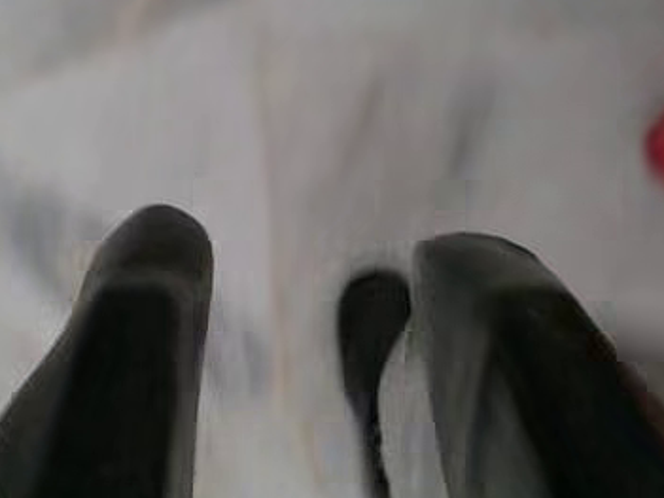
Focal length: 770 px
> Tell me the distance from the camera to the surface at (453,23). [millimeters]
Roughly 677mm.
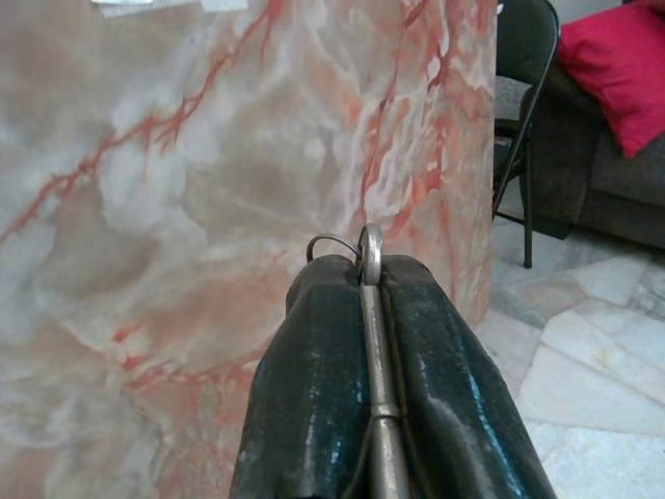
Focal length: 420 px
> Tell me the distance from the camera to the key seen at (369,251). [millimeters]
Roughly 86mm.
